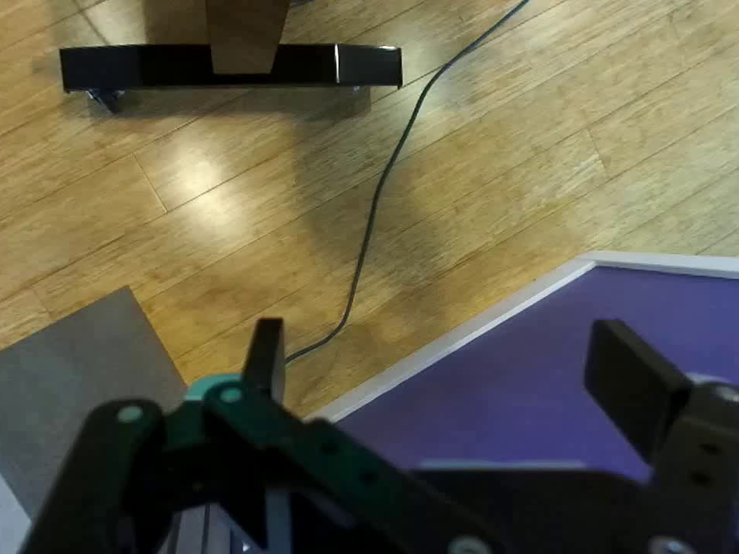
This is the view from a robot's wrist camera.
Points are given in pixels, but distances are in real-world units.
What's the straight distance from the spot at x=582, y=164 over to the spot at x=308, y=337? Roughly is fine.
The straight-line distance between the spot at x=582, y=164 and the spot at x=308, y=337 is 66cm.

From the spot at x=543, y=71, how far is the spot at x=578, y=251? Roughly is fine.
A straight line from the spot at x=543, y=71 to the spot at x=578, y=251 would be 37cm long.

Depth reading at the spot at x=308, y=337? Roughly is fine.
The spot at x=308, y=337 sits 105cm from the camera.

